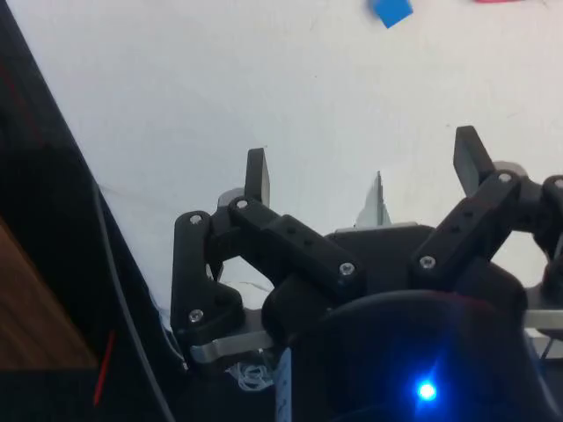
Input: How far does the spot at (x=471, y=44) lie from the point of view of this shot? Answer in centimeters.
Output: I'd estimate 56.4 centimeters.
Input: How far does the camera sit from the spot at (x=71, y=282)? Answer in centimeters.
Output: Estimated at 162.3 centimeters.
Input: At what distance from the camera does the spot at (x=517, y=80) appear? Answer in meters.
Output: Around 0.594 meters.
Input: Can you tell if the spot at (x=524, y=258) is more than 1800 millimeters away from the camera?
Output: No
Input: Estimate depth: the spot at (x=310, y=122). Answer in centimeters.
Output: About 64.0 centimeters.
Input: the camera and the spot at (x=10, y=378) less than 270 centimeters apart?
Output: Yes
